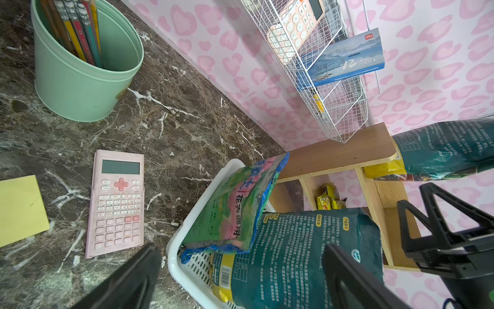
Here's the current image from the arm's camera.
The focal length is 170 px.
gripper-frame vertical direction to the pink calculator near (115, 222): down
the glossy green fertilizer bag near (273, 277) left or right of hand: right
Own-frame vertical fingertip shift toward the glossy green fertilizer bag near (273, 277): down
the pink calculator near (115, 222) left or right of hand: left
